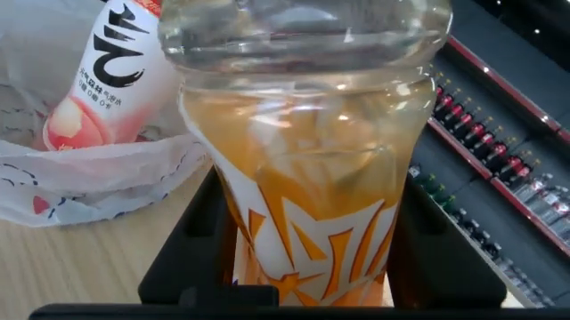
**How far does point (552, 300) sit from point (528, 27)? [metres] Format: JSON**
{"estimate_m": 1.54}

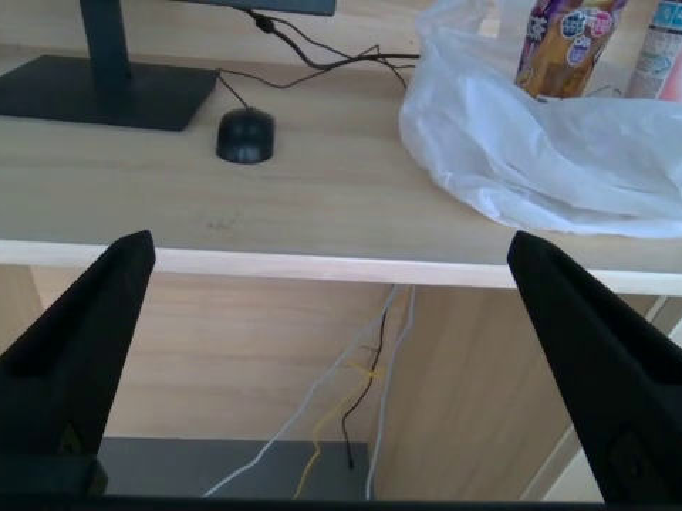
**How far does point (210, 242) sit from point (240, 176)? [metres] Format: JSON**
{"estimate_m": 0.09}

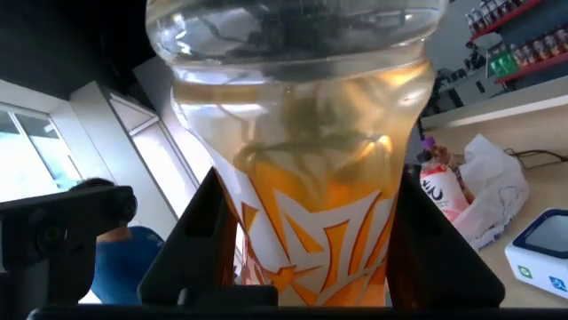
**How far does point (495, 194) sit from point (498, 162)? [metres] Format: JSON**
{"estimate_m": 0.09}

